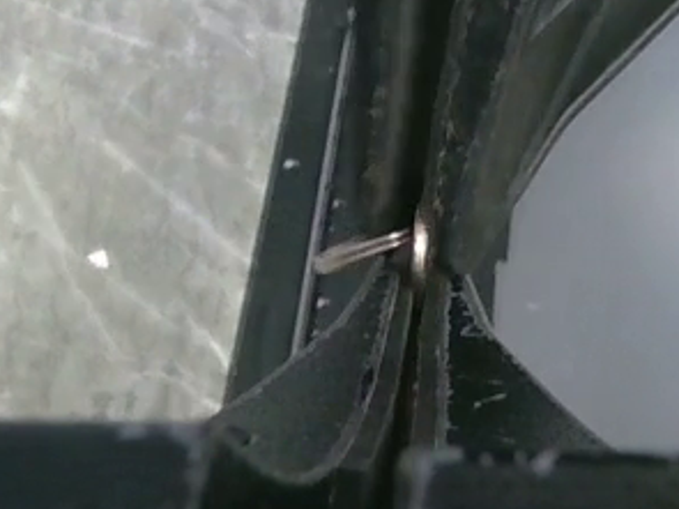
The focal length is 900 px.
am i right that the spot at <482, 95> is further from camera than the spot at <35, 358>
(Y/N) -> N
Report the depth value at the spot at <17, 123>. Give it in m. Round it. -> About 0.43 m
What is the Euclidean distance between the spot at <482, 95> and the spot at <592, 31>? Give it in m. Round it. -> About 0.03 m
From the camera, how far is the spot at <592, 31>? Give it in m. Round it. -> About 0.13 m
